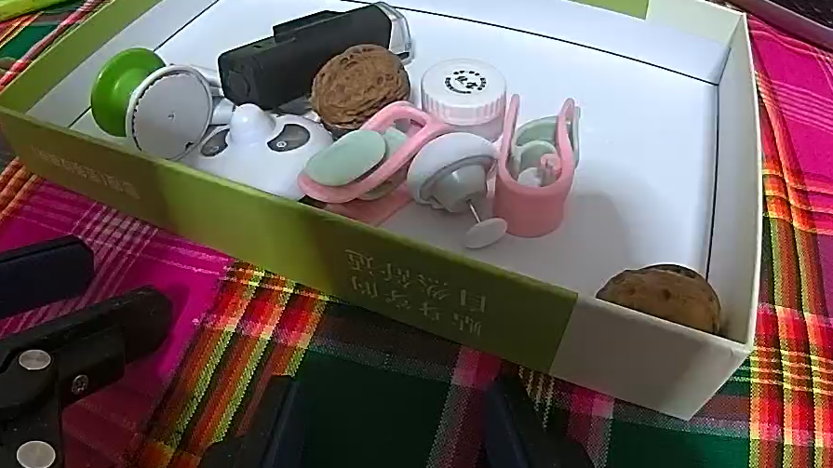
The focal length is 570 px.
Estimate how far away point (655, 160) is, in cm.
17.3
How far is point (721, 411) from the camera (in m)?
0.119
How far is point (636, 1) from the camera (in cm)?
18.7
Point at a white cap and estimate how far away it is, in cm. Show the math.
Location: (462, 92)
Edge pixels: (421, 93), (505, 93)
Size in pixels = 505 − 421 = 84 px
True size ≈ 2.6 cm
Distance from the camera = focal length × true size / size in pixels = 570 × 2.6 / 84 = 17.6 cm
